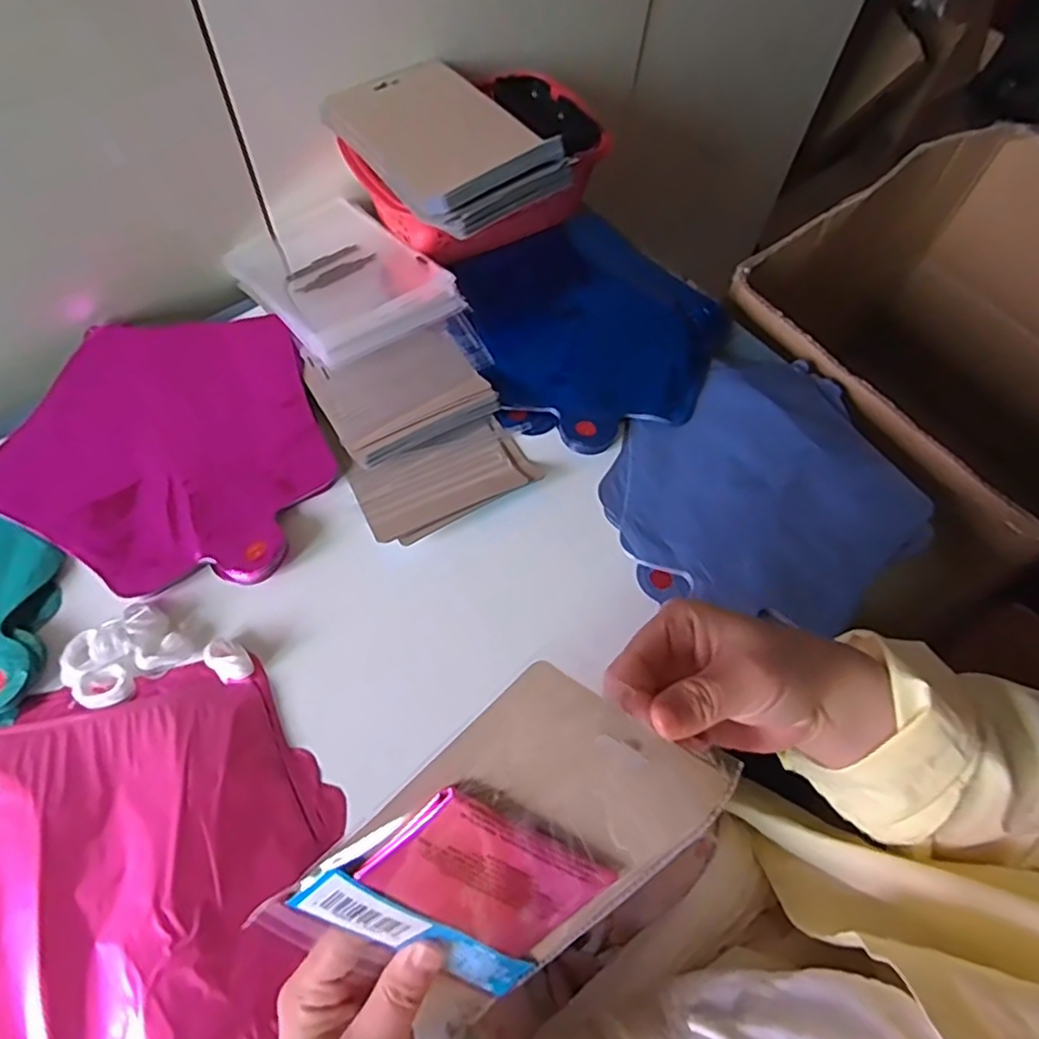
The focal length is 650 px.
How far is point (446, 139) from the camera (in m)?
0.501
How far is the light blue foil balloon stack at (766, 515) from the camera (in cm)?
49.6
